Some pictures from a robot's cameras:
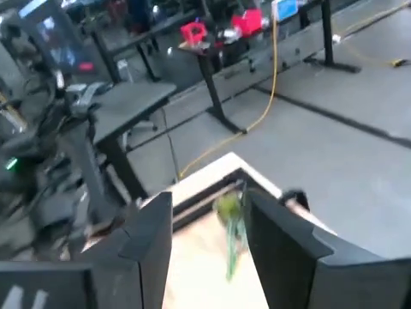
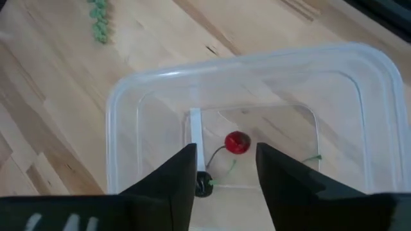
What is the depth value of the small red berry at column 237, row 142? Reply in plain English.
From the lens, the small red berry at column 237, row 142 is about 190 mm away.
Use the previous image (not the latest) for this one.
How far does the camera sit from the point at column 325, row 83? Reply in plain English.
Relative to the camera, the point at column 325, row 83 sits at a depth of 2867 mm.
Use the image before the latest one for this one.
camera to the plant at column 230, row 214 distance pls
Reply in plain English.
From where the picture was taken, the plant at column 230, row 214 is about 628 mm away.
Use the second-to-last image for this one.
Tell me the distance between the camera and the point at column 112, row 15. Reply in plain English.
The distance between the lens and the point at column 112, row 15 is 3187 mm.
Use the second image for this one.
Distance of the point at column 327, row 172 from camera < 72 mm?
nope
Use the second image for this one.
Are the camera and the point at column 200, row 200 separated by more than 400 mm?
nope
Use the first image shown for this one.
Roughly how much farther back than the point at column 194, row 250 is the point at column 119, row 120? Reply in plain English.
Subtracting the depth of the point at column 194, row 250 from that of the point at column 119, row 120 gives 453 mm.
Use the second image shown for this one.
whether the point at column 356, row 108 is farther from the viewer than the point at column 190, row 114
nope
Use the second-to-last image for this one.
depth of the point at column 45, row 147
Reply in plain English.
The scene depth at the point at column 45, row 147 is 407 mm.
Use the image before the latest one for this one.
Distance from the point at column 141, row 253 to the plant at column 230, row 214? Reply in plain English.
A string stretched from the plant at column 230, row 214 to the point at column 141, row 253 would measure 583 mm.
